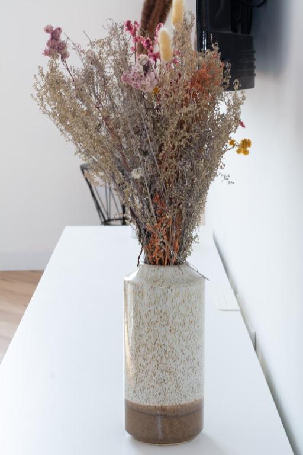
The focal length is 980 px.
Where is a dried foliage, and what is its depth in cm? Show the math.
Pixel: (146, 127)
Edge pixels: (103, 38), (196, 234)
Span in pixels = √((196 - 103)² + (234 - 38)²) = 217 px
True span ≈ 29.5 cm
Distance = focal length × true span / span in pixels = 980 × 29.5 / 217 = 133.2 cm
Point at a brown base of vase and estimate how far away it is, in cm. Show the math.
Pixel: (164, 422)
Edge pixels: (125, 422), (202, 422)
Span in pixels = 202 - 125 = 77 px
True span ≈ 11.0 cm
Distance = focal length × true span / span in pixels = 980 × 11.0 / 77 = 140.0 cm
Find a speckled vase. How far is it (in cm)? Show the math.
Pixel: (163, 354)
Edge pixels: (163, 267), (165, 443)
Span in pixels = √((165 - 163)² + (443 - 267)²) = 176 px
True span ≈ 24.8 cm
Distance = focal length × true span / span in pixels = 980 × 24.8 / 176 = 138.1 cm
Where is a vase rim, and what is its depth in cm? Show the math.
Pixel: (163, 266)
Edge pixels: (139, 265), (190, 267)
Span in pixels = √((190 - 139)² + (267 - 265)²) = 51 px
True span ≈ 7.5 cm
Distance = focal length × true span / span in pixels = 980 × 7.5 / 51 = 144.1 cm
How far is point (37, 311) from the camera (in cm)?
201.8
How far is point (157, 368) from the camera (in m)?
1.371
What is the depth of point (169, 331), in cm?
136.1
